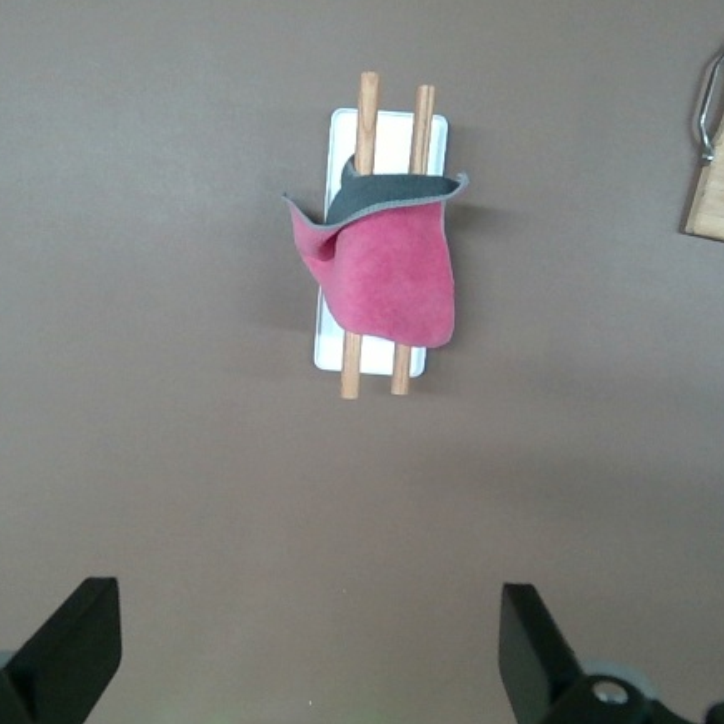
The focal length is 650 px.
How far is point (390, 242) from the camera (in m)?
0.478
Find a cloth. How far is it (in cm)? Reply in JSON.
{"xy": [378, 260], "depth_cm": 48.1}
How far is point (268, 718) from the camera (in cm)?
69.7
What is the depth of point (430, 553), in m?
0.658
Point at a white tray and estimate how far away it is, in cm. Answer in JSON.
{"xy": [393, 125], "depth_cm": 57.6}
